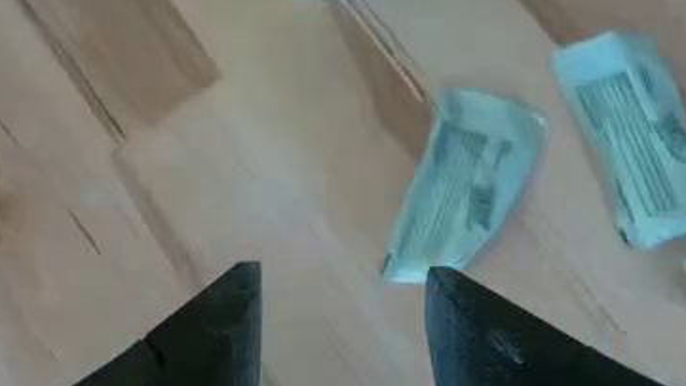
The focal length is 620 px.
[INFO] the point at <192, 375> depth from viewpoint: 66 mm
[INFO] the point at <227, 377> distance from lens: 79 mm
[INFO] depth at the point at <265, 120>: 185 mm
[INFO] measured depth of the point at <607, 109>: 182 mm
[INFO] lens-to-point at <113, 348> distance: 170 mm
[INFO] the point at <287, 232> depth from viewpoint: 177 mm
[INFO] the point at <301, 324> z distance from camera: 172 mm
